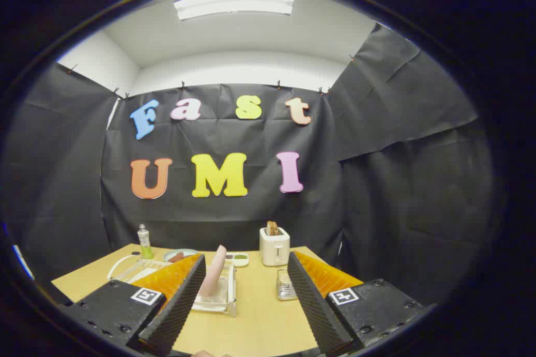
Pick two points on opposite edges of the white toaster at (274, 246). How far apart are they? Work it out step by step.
True span ≈ 13.2 cm
Opposite edges: (259, 246), (289, 246)
Span in the image = 289 - 259 = 30 px
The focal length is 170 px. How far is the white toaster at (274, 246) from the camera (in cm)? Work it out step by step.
Depth = focal length · true span / span in the image = 170 · 13.2 / 30 = 74.8 cm
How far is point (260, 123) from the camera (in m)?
1.054
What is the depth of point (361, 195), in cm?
85.9
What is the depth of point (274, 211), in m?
1.036
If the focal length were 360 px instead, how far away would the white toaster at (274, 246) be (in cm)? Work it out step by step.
Depth = focal length · true span / span in the image = 360 · 13.2 / 30 = 158.4 cm
